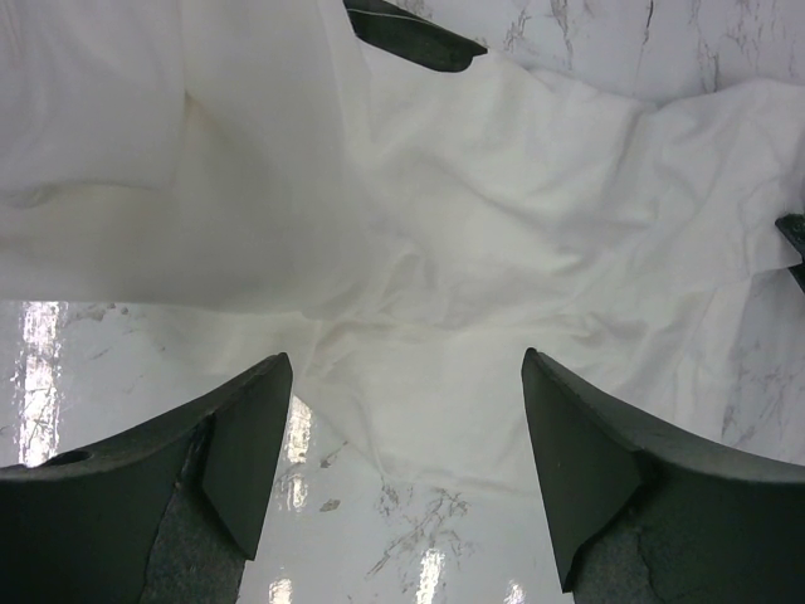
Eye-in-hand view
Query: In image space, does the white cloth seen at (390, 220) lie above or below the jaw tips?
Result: Above.
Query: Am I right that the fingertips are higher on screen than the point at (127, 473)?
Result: Yes.
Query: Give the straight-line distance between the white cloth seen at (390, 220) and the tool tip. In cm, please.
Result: 11.6 centimeters.
